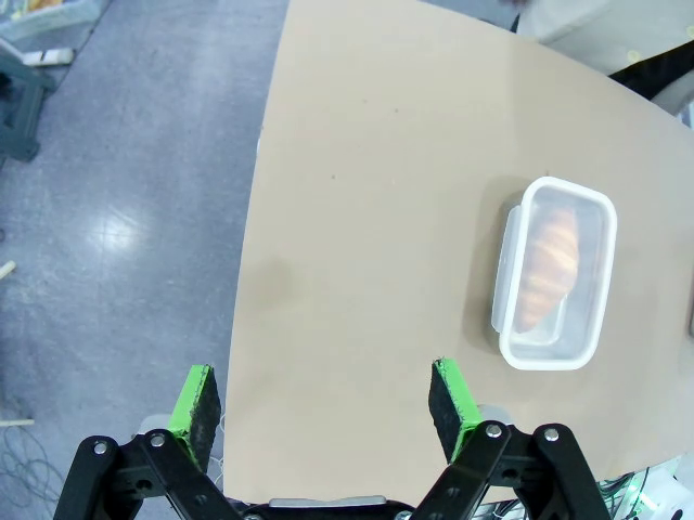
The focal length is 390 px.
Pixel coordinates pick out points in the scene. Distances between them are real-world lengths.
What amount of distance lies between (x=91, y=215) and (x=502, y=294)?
1295mm

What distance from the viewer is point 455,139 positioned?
38.5 cm

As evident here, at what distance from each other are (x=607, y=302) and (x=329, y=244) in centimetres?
36.6

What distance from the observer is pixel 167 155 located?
1177 mm

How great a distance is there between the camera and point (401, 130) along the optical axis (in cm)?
37.8

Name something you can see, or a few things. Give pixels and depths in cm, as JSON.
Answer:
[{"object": "golden croissant-like bread", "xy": [545, 269], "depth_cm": 40.7}]

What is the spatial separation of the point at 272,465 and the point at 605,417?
1.506 feet

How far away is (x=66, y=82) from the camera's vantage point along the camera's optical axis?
3.619 ft

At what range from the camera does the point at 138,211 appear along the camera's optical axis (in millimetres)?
1179

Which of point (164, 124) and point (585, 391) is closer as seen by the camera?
point (585, 391)

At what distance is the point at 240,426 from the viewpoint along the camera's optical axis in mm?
387

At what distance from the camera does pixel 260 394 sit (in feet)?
1.27

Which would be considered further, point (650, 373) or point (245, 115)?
point (245, 115)

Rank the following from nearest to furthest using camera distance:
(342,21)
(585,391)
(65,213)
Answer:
(342,21) < (585,391) < (65,213)

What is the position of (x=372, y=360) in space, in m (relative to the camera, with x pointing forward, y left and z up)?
(0.397, -0.035, -0.095)

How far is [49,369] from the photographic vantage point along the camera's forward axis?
1174 millimetres

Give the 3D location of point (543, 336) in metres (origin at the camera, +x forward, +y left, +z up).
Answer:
(0.411, -0.238, -0.079)

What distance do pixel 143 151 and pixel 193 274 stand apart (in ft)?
1.49
